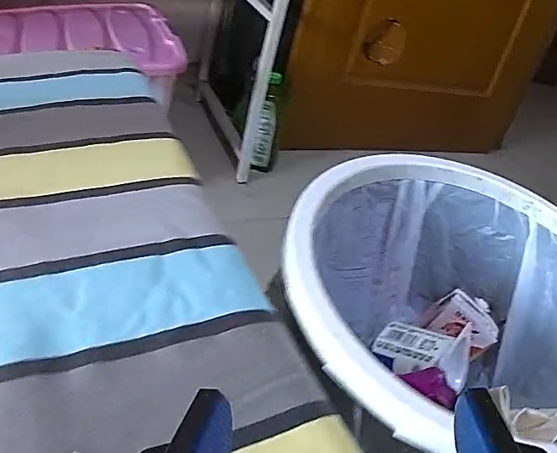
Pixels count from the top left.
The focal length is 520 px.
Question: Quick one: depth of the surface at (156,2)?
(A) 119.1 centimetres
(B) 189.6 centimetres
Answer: (A) 119.1 centimetres

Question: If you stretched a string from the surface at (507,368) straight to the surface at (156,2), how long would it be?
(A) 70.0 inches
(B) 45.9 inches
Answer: (B) 45.9 inches

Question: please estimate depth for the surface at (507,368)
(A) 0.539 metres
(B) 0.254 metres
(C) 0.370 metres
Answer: (C) 0.370 metres

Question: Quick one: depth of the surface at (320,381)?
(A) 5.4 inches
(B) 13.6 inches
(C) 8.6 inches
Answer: (C) 8.6 inches

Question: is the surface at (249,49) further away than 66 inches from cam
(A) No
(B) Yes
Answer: (A) No

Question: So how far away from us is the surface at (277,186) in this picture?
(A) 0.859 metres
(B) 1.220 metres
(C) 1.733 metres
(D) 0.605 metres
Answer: (B) 1.220 metres

